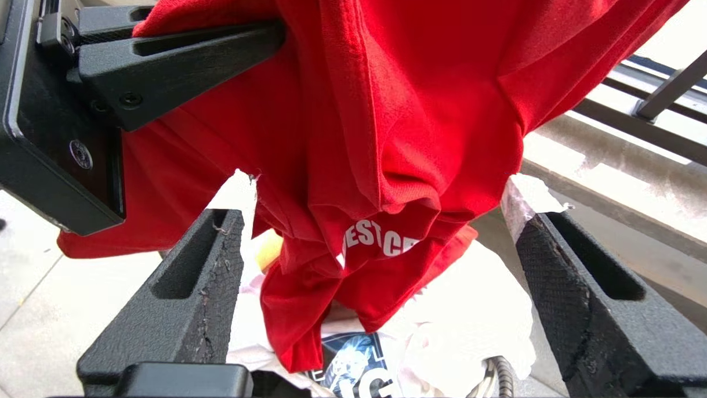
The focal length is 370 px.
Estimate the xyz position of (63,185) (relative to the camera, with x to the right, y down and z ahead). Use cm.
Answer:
(-8.6, -0.4, 11.0)

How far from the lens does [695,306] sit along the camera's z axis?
729 mm

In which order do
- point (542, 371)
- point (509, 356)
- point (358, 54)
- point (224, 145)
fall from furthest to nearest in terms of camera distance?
1. point (542, 371)
2. point (509, 356)
3. point (224, 145)
4. point (358, 54)

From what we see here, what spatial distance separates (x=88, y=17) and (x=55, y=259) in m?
1.020

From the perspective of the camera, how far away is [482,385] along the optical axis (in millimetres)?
386

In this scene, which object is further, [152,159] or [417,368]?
[417,368]

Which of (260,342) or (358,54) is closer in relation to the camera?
(358,54)

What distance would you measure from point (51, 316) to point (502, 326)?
3.166 ft

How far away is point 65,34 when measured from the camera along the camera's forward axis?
0.400 feet

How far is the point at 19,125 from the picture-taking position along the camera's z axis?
97 mm

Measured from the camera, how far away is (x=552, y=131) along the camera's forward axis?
0.615 metres

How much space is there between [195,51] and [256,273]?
14.38 inches

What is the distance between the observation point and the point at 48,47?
115 millimetres

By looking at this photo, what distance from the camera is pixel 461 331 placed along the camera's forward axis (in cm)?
40.2

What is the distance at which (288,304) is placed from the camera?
39.8 centimetres

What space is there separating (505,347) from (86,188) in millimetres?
399

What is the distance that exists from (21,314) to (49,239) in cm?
18.2

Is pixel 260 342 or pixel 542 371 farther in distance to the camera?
pixel 542 371

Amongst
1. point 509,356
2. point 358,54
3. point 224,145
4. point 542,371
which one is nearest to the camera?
point 358,54

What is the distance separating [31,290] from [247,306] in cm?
77.4

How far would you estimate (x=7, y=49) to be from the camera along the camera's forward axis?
10.9 centimetres

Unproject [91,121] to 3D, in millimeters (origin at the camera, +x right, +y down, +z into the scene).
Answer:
(-93, -28, 132)

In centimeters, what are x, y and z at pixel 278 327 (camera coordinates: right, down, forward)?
(-8.3, 14.1, 41.4)
